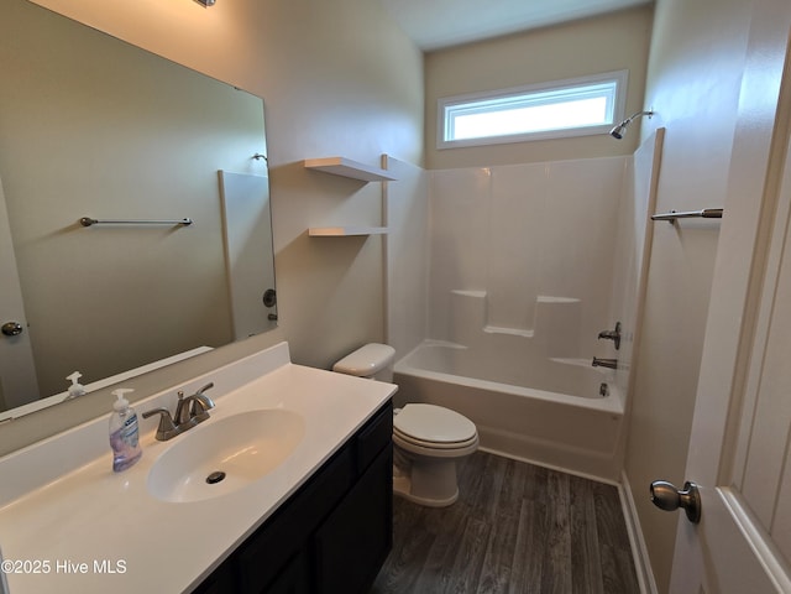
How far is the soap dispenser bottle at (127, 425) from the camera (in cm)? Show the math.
Edges: (119, 388), (127, 469)
True size ≈ 20.3 cm
Apparent size = sqrt((127 - 119)^2 + (469 - 388)^2) = 81 px
Focal length ≈ 370 px
Depth = focal length * true size / apparent size = 370 * 20.3 / 81 = 92.7 cm
